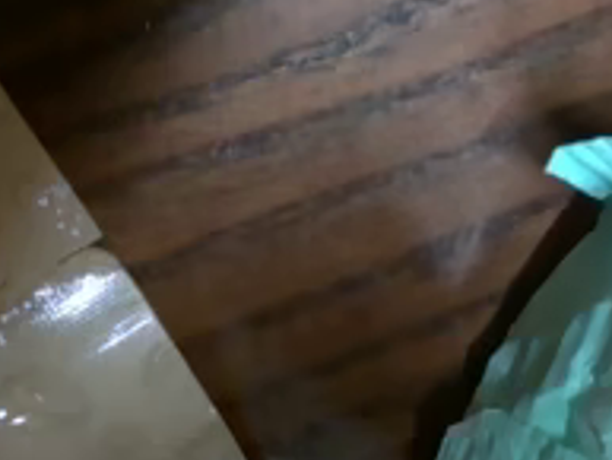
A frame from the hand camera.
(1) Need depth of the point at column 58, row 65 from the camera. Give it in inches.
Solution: 3.1 in
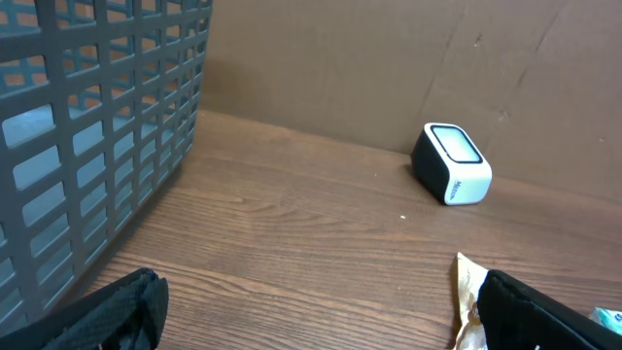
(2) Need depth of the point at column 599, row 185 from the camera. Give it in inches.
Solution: 24.5 in
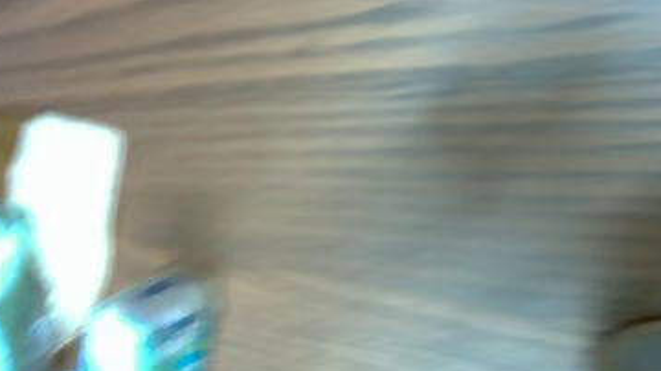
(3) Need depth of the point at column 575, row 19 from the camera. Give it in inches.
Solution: 8.1 in
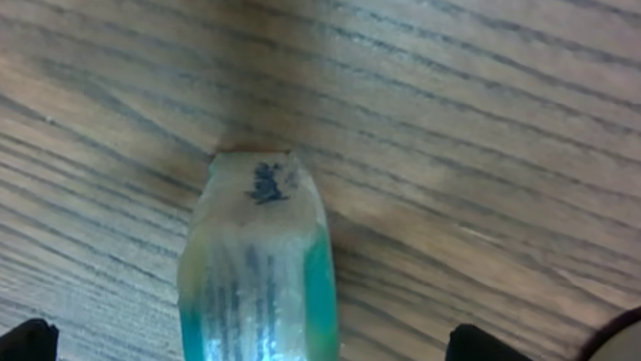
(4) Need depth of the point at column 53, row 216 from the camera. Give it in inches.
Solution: 4.9 in
